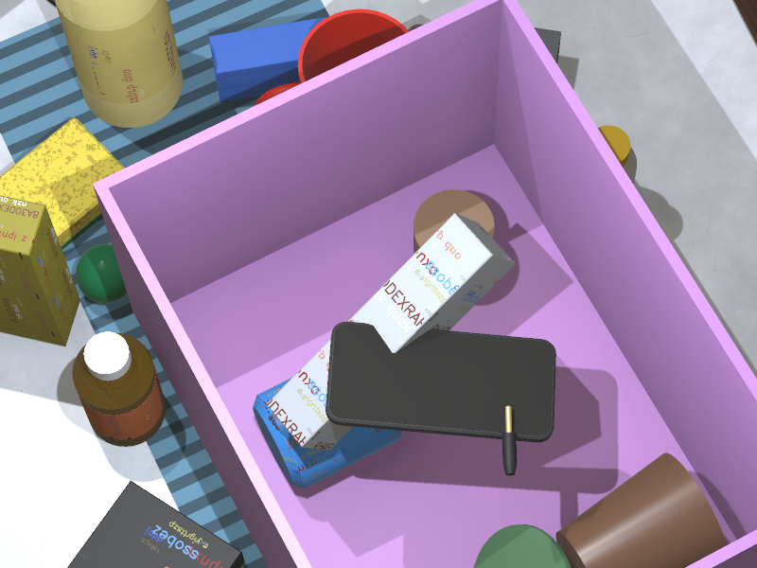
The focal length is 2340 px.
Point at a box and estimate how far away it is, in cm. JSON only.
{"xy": [400, 318], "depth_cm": 150.4}
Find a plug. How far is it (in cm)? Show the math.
Location: (509, 445)
Endpoints: (509, 406), (509, 474)
Size in pixels = 474 - 406 = 68 px
Actual size: about 4.4 cm
Distance = focal length * actual size / size in pixels = 2340 * 4.4 / 68 = 151.4 cm
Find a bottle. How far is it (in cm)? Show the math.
Location: (119, 389)
Endpoints: (82, 401), (157, 376)
Size in pixels = sqrt((157 - 82)^2 + (401 - 376)^2) = 79 px
Actual size: about 5.3 cm
Distance = focal length * actual size / size in pixels = 2340 * 5.3 / 79 = 157.0 cm
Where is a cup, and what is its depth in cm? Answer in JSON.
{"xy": [645, 523], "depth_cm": 152.9}
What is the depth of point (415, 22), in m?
1.75
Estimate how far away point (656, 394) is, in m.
1.63
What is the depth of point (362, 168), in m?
1.65
